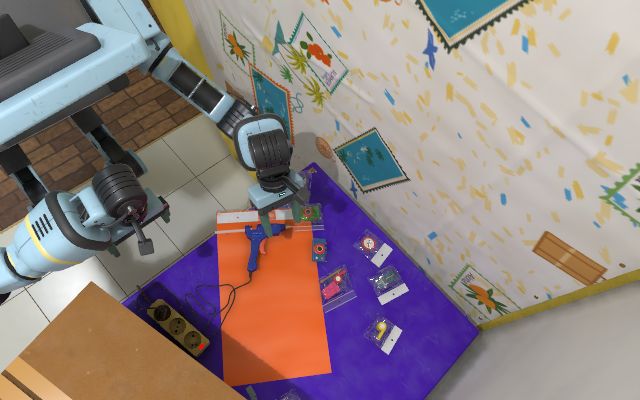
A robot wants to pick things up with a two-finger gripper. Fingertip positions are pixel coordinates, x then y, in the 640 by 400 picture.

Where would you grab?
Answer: [[320, 271], [339, 301]]

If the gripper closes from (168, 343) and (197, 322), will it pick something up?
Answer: Yes

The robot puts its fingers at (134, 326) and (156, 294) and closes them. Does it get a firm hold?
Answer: No

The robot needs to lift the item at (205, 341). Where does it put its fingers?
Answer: [[167, 339], [189, 316]]

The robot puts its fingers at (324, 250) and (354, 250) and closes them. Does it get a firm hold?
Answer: No

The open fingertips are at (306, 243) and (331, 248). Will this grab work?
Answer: Yes

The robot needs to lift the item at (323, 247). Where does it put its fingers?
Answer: [[307, 248], [330, 250]]

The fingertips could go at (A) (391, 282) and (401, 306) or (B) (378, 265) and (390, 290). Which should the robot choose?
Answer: B

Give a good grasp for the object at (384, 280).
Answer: [[380, 265], [390, 288]]

